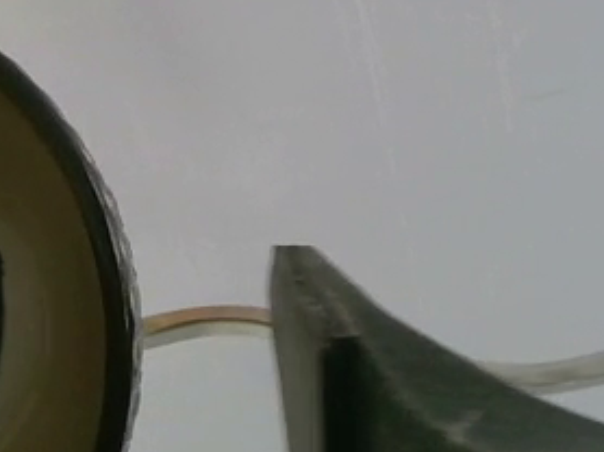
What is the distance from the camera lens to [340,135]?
0.459 metres

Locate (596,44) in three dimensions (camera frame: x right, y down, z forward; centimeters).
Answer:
(15.0, -9.4, 45.6)

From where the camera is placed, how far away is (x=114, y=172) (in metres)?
0.449

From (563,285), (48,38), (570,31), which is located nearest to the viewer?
(48,38)

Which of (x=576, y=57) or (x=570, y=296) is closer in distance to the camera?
(x=576, y=57)

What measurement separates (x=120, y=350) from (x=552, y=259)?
43.3 centimetres

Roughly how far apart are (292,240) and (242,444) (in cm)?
15.1

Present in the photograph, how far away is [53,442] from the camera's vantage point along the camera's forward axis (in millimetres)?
121

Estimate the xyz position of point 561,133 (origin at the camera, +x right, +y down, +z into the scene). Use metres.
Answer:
(0.137, -0.050, 0.479)

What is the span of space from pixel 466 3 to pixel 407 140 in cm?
7.7

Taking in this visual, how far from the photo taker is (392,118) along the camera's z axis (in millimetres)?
459

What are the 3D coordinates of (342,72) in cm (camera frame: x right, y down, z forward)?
(2.0, -7.9, 44.2)

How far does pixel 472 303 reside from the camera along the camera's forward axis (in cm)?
52.5

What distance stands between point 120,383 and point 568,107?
1.308 ft

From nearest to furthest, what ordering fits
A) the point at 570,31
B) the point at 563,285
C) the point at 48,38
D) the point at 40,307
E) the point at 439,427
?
the point at 439,427 < the point at 40,307 < the point at 48,38 < the point at 570,31 < the point at 563,285

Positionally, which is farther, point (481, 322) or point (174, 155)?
point (481, 322)

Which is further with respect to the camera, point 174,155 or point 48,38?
point 174,155

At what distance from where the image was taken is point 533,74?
0.459 meters

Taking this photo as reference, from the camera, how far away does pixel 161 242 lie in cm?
47.4

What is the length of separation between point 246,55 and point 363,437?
366mm

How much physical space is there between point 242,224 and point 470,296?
144 mm

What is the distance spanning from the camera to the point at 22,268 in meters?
0.128

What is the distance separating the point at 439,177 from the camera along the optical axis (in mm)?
481
